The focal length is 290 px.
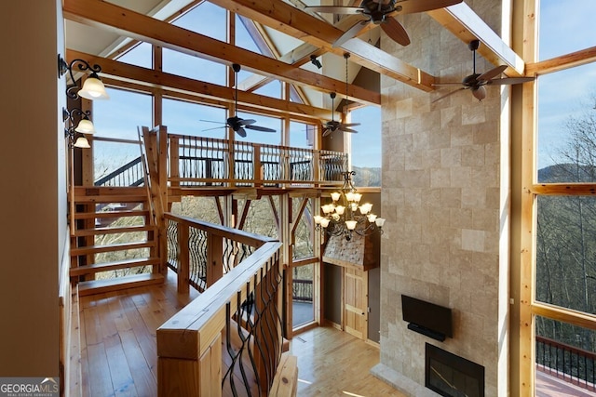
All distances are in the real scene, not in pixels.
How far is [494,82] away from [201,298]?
435cm

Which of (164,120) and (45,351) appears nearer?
(45,351)

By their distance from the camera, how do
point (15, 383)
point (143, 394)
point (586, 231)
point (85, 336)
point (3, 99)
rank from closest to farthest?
1. point (3, 99)
2. point (15, 383)
3. point (143, 394)
4. point (85, 336)
5. point (586, 231)

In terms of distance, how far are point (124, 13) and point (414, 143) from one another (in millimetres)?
4827

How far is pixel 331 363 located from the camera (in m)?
6.21

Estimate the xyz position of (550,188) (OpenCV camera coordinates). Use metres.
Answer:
(3.80, -0.15, 4.29)

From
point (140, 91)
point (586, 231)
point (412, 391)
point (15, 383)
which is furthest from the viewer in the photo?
point (140, 91)

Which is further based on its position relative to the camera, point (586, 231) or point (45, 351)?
point (586, 231)

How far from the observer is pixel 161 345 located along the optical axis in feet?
2.46

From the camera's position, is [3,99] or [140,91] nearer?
[3,99]

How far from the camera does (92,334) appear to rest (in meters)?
2.36

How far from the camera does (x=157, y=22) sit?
3287 millimetres

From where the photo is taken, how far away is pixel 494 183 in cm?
445

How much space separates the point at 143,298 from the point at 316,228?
4.70 meters

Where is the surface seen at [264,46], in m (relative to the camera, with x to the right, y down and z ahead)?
(-0.95, -4.28, 7.99)

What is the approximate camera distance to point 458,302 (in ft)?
15.8

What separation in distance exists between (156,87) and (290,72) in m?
3.50

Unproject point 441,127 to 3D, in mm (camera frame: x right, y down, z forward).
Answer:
(2554, -1256, 5066)

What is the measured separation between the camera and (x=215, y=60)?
3873 mm

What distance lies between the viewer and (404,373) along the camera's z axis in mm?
5473

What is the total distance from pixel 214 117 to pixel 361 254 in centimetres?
503

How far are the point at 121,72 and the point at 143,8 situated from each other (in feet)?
5.77

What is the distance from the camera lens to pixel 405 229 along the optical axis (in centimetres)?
556
